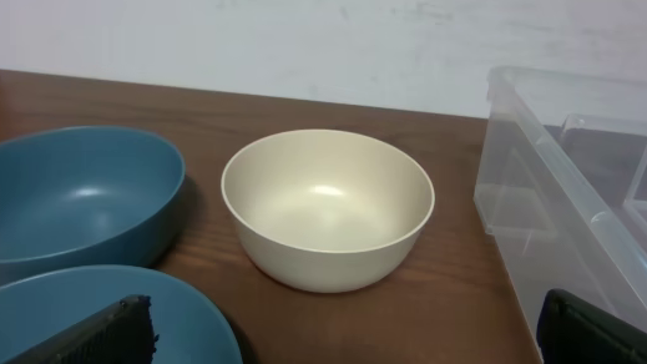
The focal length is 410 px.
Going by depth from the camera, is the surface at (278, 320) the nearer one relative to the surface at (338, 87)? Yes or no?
yes
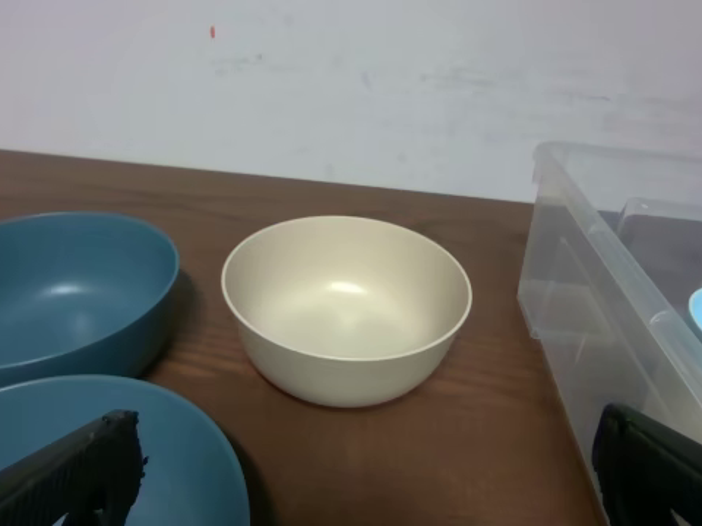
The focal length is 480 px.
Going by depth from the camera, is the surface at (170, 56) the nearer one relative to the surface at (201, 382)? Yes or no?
no
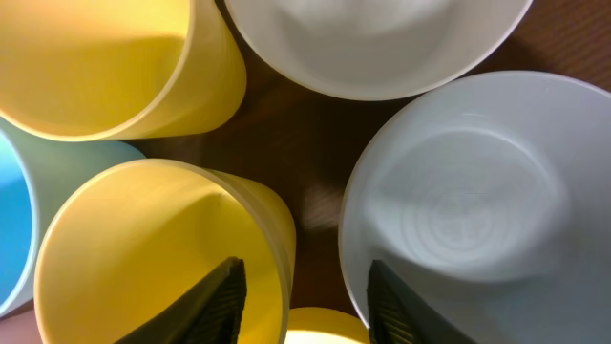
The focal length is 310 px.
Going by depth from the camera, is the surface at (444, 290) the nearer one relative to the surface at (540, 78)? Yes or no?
no
